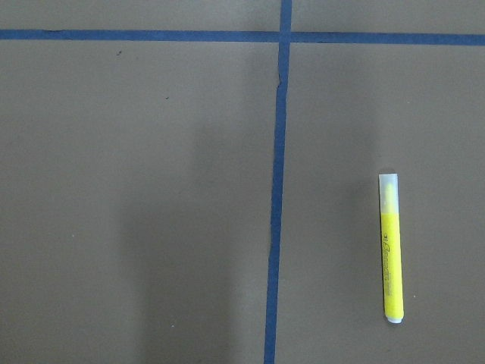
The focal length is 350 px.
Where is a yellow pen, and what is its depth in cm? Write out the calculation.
Position in the image: (391, 247)
Edges: (387, 173), (394, 323)
Size in pixels = sqrt((394 - 387)^2 + (323 - 173)^2) = 150 px
Physical size ≈ 13.5 cm
Depth = focal length * physical size / size in pixels = 350 * 13.5 / 150 = 31.5 cm
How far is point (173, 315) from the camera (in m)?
0.337
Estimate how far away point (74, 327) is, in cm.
34.4
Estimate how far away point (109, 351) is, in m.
0.342
